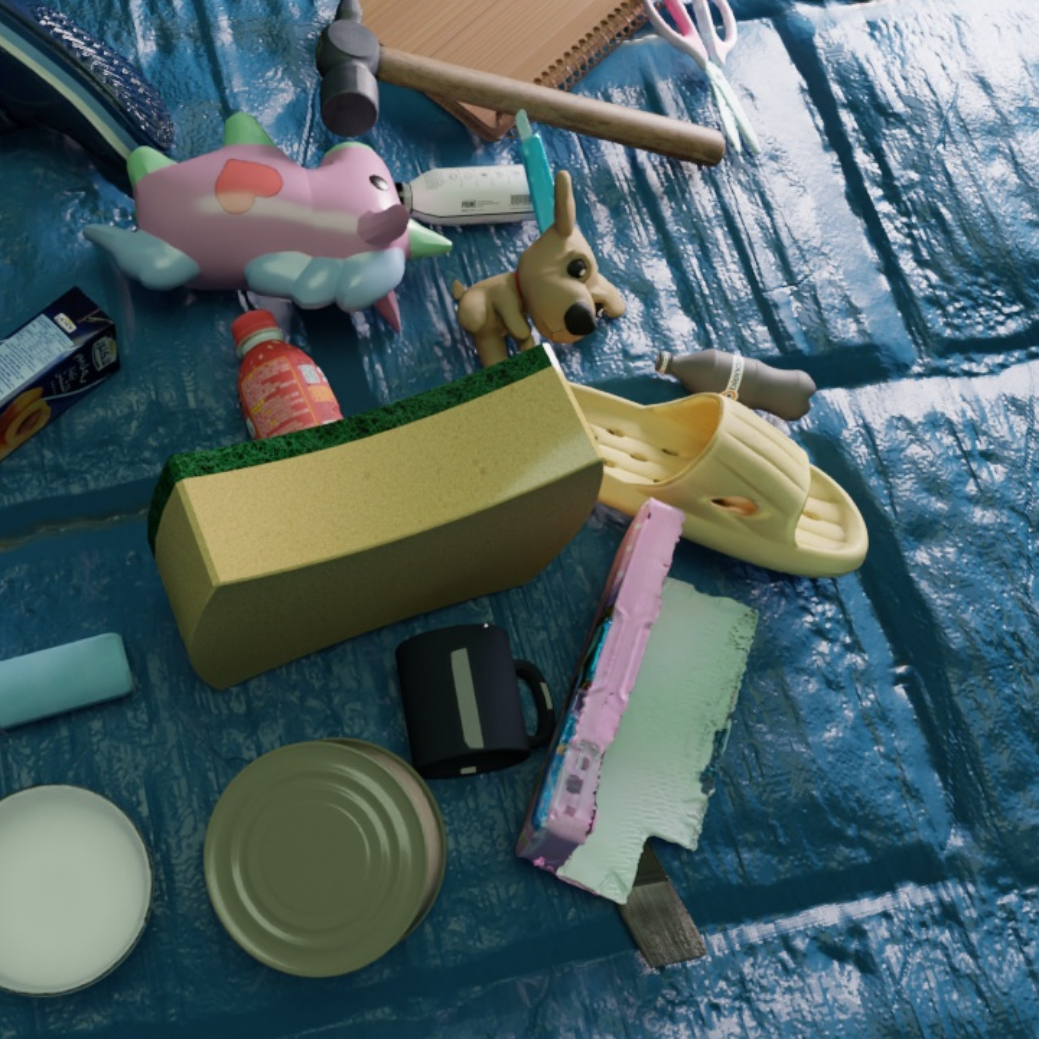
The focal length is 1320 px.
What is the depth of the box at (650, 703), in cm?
80.0
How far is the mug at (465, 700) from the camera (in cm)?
81.4
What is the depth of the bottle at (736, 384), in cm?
93.2
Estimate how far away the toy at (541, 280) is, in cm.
91.6
